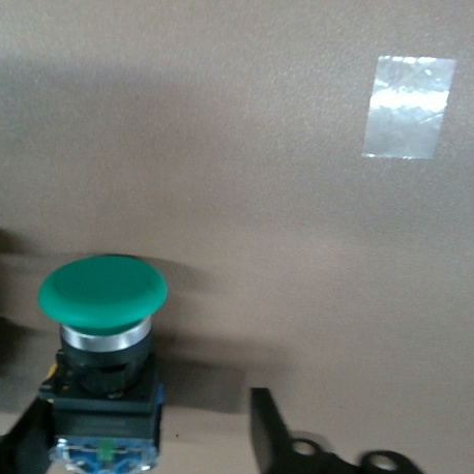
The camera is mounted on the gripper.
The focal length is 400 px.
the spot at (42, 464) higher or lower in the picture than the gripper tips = lower
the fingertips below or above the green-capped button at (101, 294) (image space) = below
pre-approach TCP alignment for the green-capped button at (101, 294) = left 1.4 cm, up 5.3 cm
